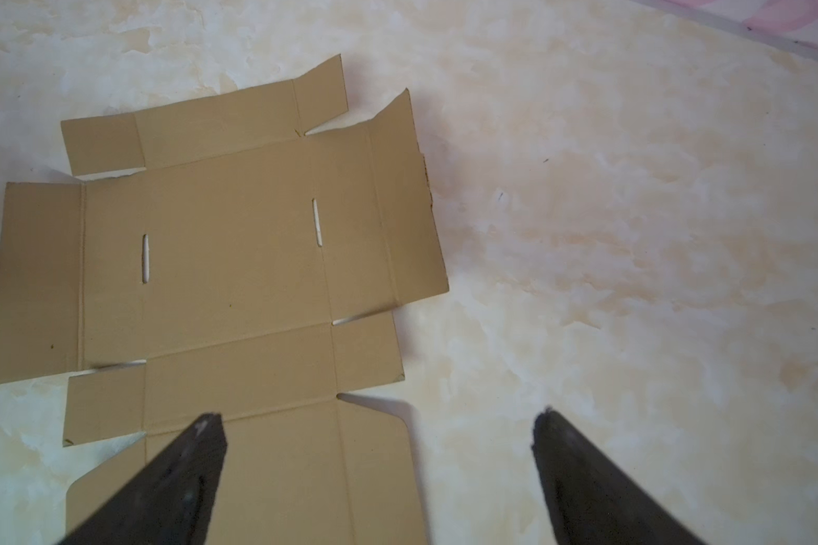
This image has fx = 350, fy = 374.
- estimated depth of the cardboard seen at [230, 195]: 304 mm
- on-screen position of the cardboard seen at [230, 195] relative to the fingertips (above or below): above
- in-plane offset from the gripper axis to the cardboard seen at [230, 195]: 128 mm to the left / 21 mm down
